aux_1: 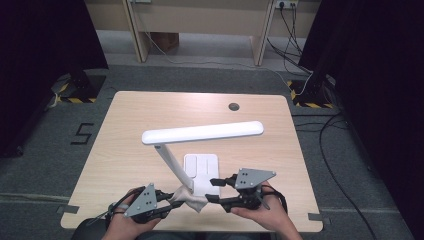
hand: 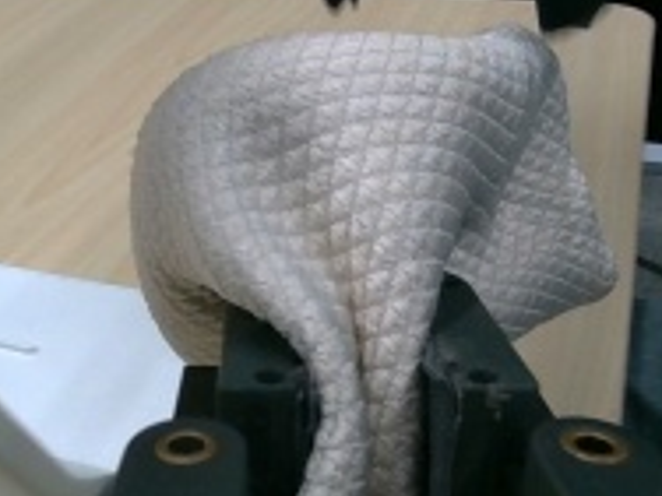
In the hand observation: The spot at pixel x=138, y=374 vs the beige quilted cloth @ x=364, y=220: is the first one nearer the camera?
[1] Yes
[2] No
[2]
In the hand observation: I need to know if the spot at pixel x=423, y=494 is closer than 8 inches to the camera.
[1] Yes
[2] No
[1]
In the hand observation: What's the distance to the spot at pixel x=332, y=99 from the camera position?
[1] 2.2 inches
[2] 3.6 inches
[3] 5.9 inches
[2]
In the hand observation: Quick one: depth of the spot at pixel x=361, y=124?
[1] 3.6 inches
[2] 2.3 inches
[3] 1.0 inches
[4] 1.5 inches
[1]
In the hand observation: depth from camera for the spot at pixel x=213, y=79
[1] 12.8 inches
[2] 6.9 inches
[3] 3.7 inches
[3]
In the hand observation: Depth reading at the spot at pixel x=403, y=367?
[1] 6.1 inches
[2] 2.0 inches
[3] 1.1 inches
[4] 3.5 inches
[4]
